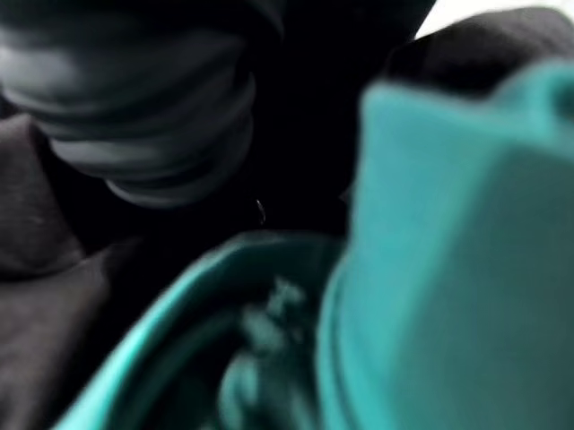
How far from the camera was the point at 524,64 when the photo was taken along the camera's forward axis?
0.11 m

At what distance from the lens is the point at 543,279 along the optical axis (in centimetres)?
5.6

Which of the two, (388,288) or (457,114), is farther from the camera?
(457,114)

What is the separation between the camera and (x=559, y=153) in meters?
0.06

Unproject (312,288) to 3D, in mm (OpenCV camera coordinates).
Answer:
(10, 15, 69)

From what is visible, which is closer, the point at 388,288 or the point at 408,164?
the point at 388,288

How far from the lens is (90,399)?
6.2 centimetres

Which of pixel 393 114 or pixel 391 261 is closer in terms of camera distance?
pixel 391 261

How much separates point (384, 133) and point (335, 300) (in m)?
0.06

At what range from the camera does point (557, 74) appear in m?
0.09

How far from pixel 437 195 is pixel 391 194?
0.038ft

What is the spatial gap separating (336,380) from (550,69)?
0.420 feet

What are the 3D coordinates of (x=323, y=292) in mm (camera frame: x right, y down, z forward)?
(12, 15, 68)

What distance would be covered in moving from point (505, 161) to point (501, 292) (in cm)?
3.1

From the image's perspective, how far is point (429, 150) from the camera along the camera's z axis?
76 mm

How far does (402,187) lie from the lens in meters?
0.08

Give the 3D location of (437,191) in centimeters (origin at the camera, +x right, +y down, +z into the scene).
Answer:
(3.9, -0.9, 6.8)

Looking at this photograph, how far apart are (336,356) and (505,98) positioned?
0.10 meters

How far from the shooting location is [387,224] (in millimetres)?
69

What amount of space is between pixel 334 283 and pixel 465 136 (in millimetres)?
51

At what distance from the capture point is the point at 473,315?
5.2 cm
